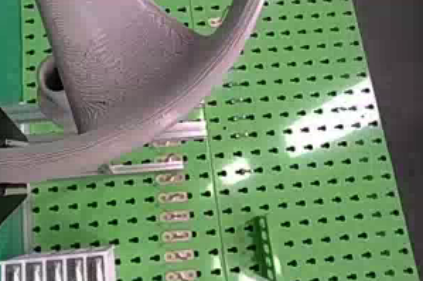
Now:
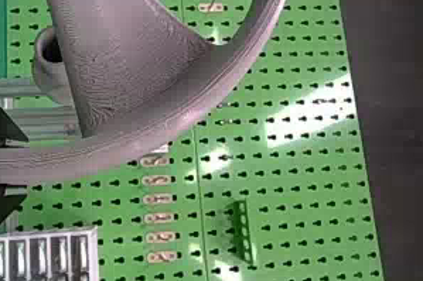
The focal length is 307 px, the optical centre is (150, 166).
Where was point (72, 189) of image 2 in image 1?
[89, 209]
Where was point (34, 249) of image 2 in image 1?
[51, 271]
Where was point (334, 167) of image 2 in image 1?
[359, 177]
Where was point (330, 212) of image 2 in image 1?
[358, 225]
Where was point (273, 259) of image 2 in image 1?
[299, 276]
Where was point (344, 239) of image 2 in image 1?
[375, 254]
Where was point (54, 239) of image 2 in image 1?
[70, 260]
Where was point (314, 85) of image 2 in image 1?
[332, 93]
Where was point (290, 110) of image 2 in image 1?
[308, 120]
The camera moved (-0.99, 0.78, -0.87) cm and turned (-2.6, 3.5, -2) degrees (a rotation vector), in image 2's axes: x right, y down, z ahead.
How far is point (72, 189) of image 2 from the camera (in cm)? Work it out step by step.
In image 1: (89, 209)
Lens distortion: small
With the camera's turn undone = (89, 209) rotated by (2.6, -3.5, 2) degrees = (68, 193)
Parallax in x = 68 - 72 = -4 px, too small to triangulate
Depth ≈ 79.6 cm
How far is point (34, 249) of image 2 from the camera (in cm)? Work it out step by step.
In image 1: (51, 271)
Lens distortion: small
With the camera's turn undone = (51, 271) rotated by (2.6, -3.5, 2) degrees = (28, 254)
Parallax in x = 28 - 34 = -6 px, too small to triangulate
Depth ≈ 62.4 cm
